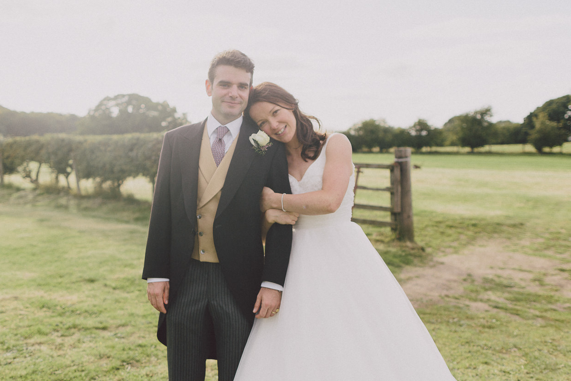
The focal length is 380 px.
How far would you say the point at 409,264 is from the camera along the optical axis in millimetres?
7517

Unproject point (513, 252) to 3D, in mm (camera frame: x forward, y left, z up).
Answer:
(8644, -4924, -1359)

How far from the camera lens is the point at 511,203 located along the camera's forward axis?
50.2 ft

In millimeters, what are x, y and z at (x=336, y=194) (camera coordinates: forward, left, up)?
(2269, -296, -24)

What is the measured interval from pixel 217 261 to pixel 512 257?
793cm

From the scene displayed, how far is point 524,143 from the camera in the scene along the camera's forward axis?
64661 mm

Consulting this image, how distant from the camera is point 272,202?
7.37ft

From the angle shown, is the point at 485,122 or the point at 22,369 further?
the point at 485,122

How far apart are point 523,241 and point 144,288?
888 cm

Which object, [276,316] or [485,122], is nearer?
[276,316]

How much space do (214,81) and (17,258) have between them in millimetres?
6603

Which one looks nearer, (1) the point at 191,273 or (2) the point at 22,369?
(1) the point at 191,273

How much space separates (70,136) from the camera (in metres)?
13.7

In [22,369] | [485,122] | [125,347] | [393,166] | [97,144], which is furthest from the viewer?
[485,122]

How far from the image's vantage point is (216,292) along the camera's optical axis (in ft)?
7.34

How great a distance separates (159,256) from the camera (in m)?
2.30

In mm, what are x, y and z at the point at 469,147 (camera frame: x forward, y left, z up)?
(74993, -34086, 7912)

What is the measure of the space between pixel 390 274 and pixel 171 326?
1.42 metres

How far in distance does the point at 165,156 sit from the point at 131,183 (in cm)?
1587

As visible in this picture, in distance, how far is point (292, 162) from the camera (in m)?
2.55

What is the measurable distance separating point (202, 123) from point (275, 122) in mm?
476

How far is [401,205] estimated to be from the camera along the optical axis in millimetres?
8553

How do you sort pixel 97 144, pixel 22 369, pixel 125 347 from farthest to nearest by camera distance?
pixel 97 144 > pixel 125 347 > pixel 22 369
